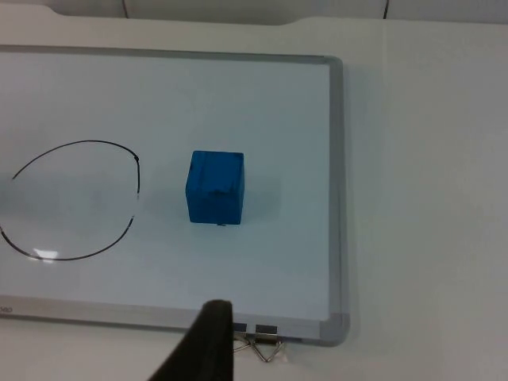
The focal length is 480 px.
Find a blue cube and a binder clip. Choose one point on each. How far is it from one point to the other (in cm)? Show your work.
Blue cube: at (215, 188), depth ≈ 42.3 cm
Binder clip: at (266, 349), depth ≈ 38.8 cm
Gap in the image plane ≈ 13.7 cm
Depth gap = 42.3 - 38.8 = 3.5 cm
Distance = √(gap in the image plane² + depth gap²) = √(13.7² + 3.5²) = 14.1 cm
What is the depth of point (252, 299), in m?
0.409
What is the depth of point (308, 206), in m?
0.472
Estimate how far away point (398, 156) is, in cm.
51.7
